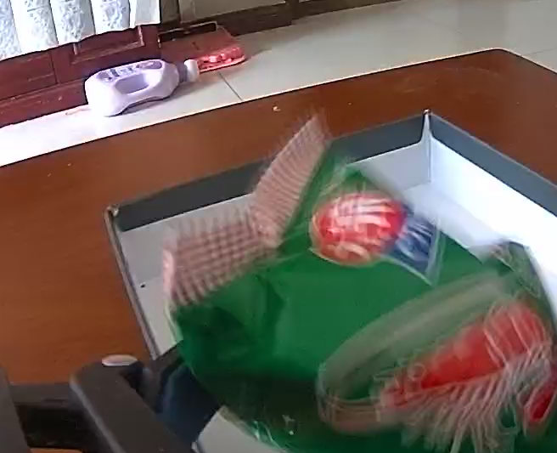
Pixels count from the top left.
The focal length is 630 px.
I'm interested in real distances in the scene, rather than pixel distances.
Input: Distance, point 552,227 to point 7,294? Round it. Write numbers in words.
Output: twenty-six centimetres
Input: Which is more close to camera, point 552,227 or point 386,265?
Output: point 386,265
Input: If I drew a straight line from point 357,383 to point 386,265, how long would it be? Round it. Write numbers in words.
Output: two centimetres
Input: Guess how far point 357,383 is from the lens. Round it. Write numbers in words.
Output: ten centimetres
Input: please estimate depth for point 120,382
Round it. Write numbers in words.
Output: ten centimetres
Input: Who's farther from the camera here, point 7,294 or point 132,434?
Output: point 7,294
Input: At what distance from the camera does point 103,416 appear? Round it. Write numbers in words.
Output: nine centimetres
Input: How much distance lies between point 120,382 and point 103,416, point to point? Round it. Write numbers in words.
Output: one centimetre
